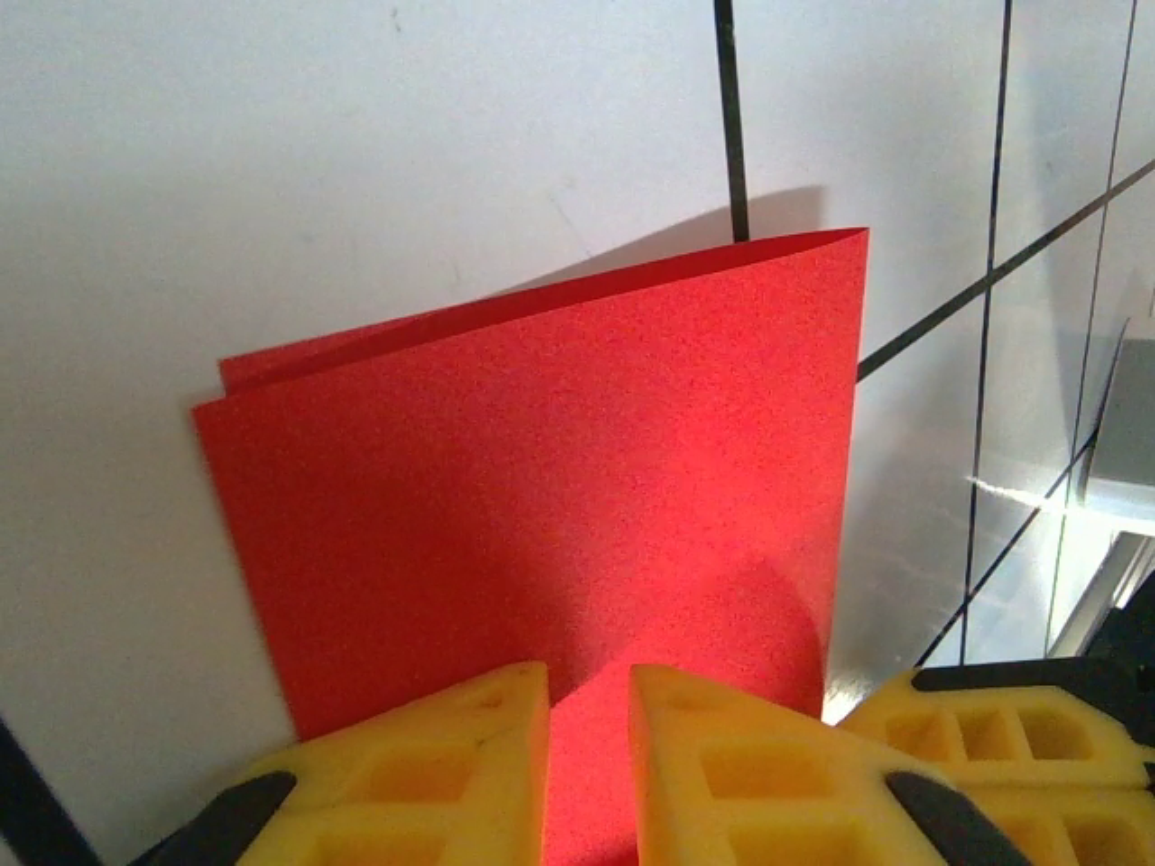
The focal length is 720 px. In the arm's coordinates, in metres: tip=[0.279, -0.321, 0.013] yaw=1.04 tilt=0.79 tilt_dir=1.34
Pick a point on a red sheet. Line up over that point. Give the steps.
Red sheet: at (583, 477)
Where the gripper would land: (570, 688)
Error right in the picture ≈ 0.001 m
Error up in the picture ≈ 0.030 m
Picture right, in the arm's axes = (cos(yaw), sin(yaw)) = (cos(1.04), sin(1.04)) = (0.506, 0.862)
Picture up, in the arm's axes = (-sin(yaw), cos(yaw)) = (-0.862, 0.506)
Move = error right × picture right + error up × picture up = 0.001 × (0.506, 0.862) + 0.030 × (-0.862, 0.506) = (-0.025, 0.016) m
Goal = tip + move = (0.279, -0.321) + (-0.025, 0.016) = (0.254, -0.305) m
Length of the move = √((-0.025)² + 0.016²) = 0.030 m
Lined up already (within 0.02 m)? 0.030 ≥ 0.02, so no
